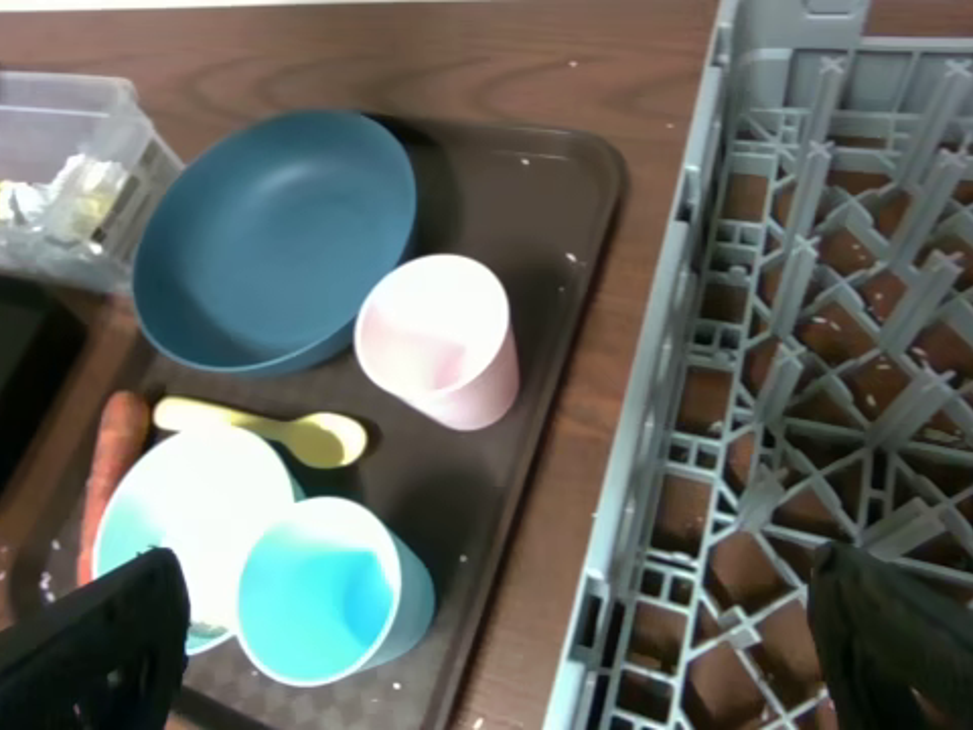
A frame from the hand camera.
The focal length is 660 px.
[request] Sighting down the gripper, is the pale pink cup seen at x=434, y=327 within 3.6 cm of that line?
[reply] No
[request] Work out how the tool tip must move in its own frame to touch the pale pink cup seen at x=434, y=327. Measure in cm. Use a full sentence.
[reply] The TCP reaches the pale pink cup seen at x=434, y=327 after a tool-frame translation of 2.9 cm to the left, 6.1 cm down and 26.3 cm forward.
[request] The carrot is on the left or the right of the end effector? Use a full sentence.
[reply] With respect to the fingers, the carrot is located on the left.
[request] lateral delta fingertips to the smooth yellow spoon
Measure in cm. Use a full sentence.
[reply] The sideways correction needed to align the end effector with the smooth yellow spoon is 9.6 cm to the left.
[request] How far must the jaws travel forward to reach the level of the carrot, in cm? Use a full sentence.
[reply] Depth-wise, along the approach, the carrot lies in front of the fingers by 28.7 cm.
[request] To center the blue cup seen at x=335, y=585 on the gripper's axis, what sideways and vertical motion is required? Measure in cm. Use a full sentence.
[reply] To center the blue cup seen at x=335, y=585 on the tool axis, the gripper moves 7.9 cm to the left and 17.9 cm down.
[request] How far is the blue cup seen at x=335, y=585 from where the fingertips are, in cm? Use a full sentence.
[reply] From the end effector fingertips to the blue cup seen at x=335, y=585 it is 27.5 cm.
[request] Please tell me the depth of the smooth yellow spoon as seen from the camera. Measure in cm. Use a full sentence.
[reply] The distance from the camera to the smooth yellow spoon is 39.1 cm.
